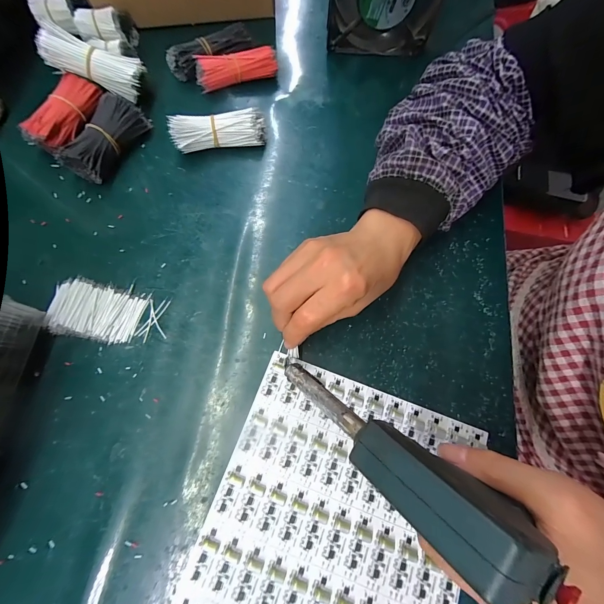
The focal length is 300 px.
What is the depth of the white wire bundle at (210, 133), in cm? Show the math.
Edge pixels: (169, 135), (265, 126)
Physical span ~ 10.4 cm
Span in the image = sqrt((265 - 169)**2 + (135 - 126)**2) = 96 px
Depth = focal length * physical span / span in the image = 300 * 10.4 / 96 = 32.5 cm
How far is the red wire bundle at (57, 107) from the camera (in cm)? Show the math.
Edge pixels: (89, 81), (34, 143)
Physical span ~ 8.9 cm
Span in the image = sqrt((89 - 34)**2 + (143 - 81)**2) = 83 px
Depth = focal length * physical span / span in the image = 300 * 8.9 / 83 = 32.2 cm
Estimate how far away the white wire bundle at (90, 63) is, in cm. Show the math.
Edge pixels: (35, 38), (141, 84)
Physical span ~ 12.2 cm
Span in the image = sqrt((141 - 35)**2 + (84 - 38)**2) = 116 px
Depth = focal length * physical span / span in the image = 300 * 12.2 / 116 = 31.6 cm
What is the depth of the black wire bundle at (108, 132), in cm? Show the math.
Edge pixels: (134, 104), (75, 173)
Physical span ~ 9.5 cm
Span in the image = sqrt((134 - 75)**2 + (173 - 104)**2) = 91 px
Depth = focal length * physical span / span in the image = 300 * 9.5 / 91 = 31.3 cm
